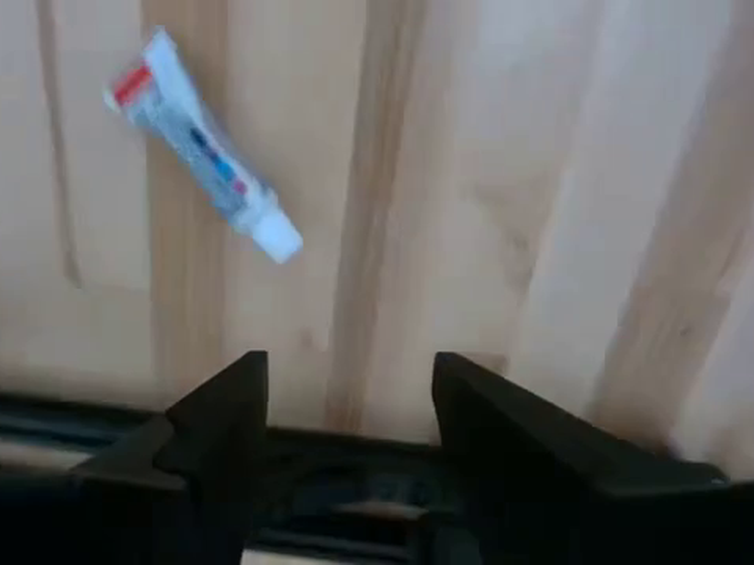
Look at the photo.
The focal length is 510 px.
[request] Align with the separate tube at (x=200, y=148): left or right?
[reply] left
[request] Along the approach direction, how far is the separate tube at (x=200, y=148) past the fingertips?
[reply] ~0.114 m
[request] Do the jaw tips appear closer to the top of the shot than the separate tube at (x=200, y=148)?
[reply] no
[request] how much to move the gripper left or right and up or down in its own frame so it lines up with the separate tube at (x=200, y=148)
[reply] 0.052 m to the left, 0.036 m up
